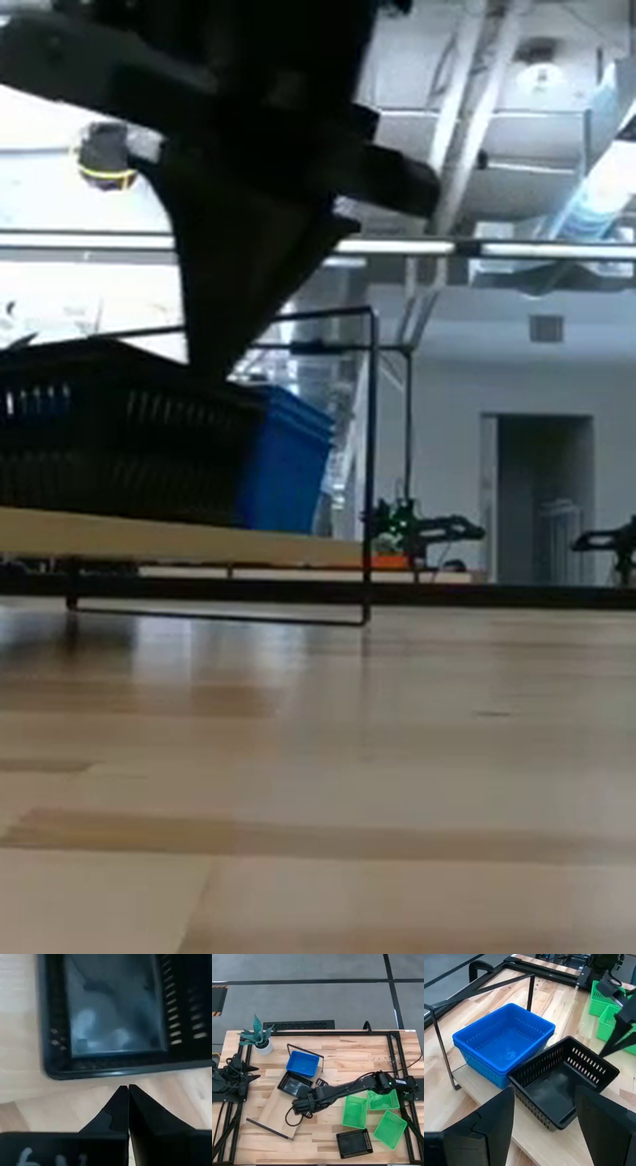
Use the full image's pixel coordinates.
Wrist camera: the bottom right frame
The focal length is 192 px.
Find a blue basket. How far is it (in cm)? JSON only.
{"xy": [503, 1042], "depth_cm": 39.0}
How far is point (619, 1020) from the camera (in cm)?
29.9
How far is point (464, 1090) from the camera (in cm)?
37.4
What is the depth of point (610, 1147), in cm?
6.9
